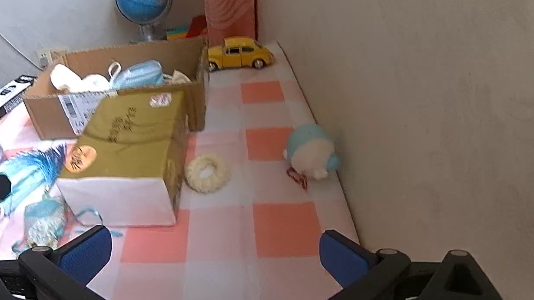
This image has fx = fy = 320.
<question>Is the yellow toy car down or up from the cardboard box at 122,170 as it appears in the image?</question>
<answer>Up</answer>
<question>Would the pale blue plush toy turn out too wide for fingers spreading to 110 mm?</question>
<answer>No</answer>
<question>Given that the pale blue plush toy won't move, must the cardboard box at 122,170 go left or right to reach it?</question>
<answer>Right</answer>
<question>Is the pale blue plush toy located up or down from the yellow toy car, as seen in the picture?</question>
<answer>Down</answer>
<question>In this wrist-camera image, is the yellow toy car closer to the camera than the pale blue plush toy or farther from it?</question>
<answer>Farther</answer>
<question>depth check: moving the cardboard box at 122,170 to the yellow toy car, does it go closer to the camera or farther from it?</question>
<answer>Farther</answer>
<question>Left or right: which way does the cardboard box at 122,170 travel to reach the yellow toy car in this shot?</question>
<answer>Right</answer>
